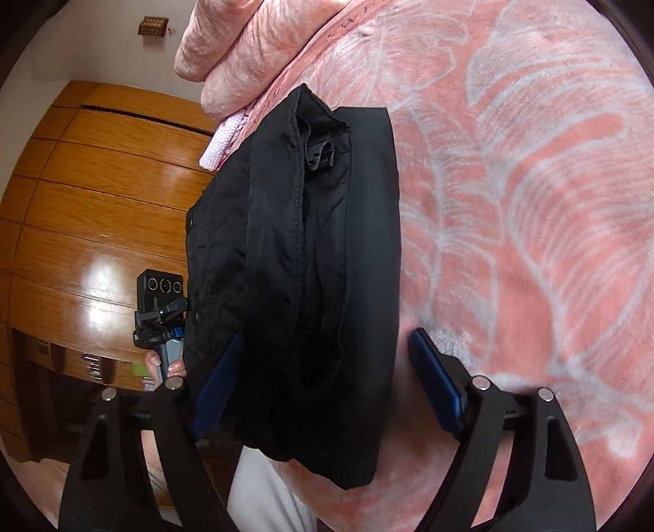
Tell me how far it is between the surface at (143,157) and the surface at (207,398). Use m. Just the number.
2.202
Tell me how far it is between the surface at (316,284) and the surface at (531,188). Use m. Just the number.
0.107
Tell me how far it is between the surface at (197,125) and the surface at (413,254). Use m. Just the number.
2.392
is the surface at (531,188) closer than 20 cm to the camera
Yes
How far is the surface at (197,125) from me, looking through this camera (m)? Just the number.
1.748
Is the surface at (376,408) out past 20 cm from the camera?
No
